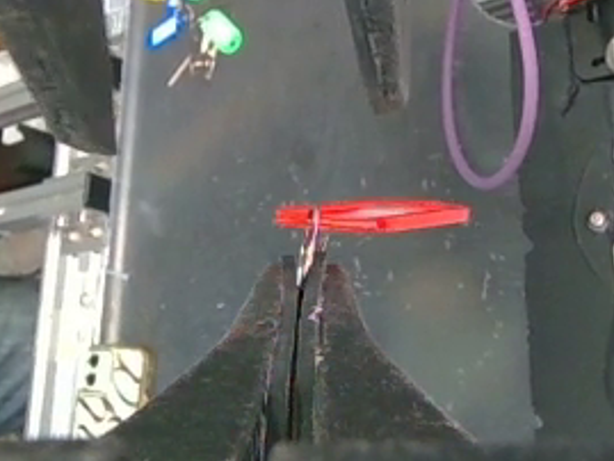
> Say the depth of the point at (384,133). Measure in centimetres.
62 cm
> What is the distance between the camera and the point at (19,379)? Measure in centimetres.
111 cm
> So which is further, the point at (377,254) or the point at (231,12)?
the point at (231,12)
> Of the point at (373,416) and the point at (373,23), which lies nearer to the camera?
the point at (373,416)
